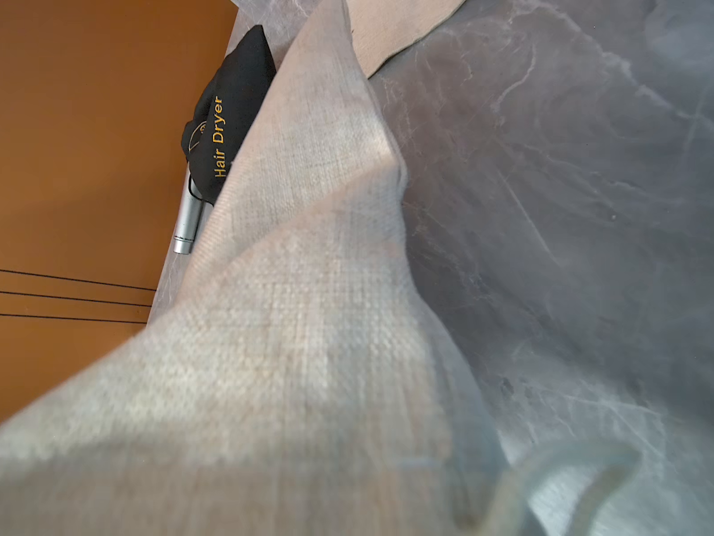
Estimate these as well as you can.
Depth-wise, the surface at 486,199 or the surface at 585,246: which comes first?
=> In the depth comparison of the surface at 486,199 and the surface at 585,246, the closer one is the surface at 585,246.
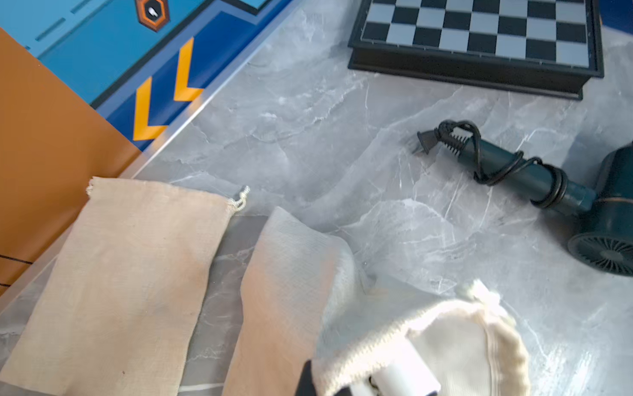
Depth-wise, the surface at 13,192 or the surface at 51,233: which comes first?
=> In the depth comparison of the surface at 13,192 and the surface at 51,233, the closer one is the surface at 13,192.
